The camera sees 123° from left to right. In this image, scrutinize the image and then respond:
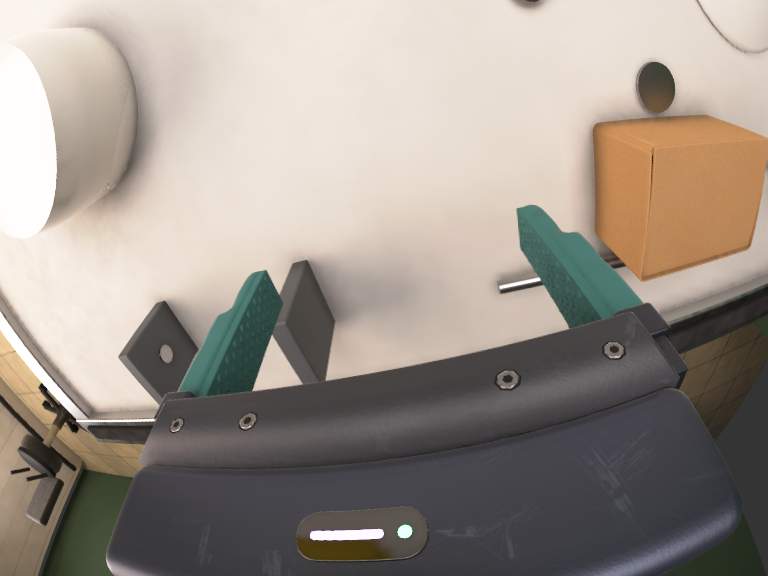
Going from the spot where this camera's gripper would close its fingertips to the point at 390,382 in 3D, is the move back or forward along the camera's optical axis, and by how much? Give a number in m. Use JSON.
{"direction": "back", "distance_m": 0.087}

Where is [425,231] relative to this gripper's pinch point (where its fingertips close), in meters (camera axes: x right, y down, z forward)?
(0.048, -0.057, 0.287)

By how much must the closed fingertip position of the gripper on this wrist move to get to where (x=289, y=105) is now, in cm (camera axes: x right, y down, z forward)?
(-10.8, -18.8, 19.8)

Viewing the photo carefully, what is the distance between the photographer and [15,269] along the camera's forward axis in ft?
1.519

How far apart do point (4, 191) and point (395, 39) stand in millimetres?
490

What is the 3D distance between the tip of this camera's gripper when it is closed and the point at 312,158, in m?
0.283

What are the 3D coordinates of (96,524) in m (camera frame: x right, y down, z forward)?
(-3.222, 2.651, 2.447)

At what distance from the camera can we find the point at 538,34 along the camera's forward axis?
0.297 meters

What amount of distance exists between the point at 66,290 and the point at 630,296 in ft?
2.580

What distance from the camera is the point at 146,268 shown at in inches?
18.41

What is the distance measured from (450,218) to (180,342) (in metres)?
0.457

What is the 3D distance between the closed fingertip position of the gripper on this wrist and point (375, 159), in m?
0.271

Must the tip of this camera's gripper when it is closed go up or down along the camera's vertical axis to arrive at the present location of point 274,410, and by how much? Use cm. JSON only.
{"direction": "down", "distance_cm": 3.7}

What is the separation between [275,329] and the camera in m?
0.359

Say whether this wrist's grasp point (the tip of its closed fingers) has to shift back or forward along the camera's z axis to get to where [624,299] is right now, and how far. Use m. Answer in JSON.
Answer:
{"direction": "back", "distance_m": 0.073}

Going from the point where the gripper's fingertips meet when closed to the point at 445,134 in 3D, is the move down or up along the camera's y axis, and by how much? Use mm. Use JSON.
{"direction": "up", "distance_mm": 158}

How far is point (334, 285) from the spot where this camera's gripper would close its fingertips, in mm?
340

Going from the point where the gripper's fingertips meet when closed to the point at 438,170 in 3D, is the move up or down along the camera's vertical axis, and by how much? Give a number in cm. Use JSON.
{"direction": "up", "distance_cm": 12.2}

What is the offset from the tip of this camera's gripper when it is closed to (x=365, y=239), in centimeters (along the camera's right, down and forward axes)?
(-2.7, -4.8, 29.3)

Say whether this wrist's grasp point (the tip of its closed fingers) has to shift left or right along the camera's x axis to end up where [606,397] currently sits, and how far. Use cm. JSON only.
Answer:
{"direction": "right", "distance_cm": 3.2}
